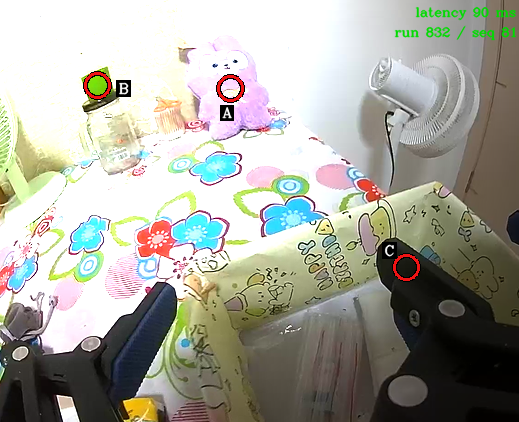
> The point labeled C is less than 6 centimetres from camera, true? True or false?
false
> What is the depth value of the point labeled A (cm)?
47.2
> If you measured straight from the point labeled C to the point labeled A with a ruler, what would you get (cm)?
46.7
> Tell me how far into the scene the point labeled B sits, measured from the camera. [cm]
38.0
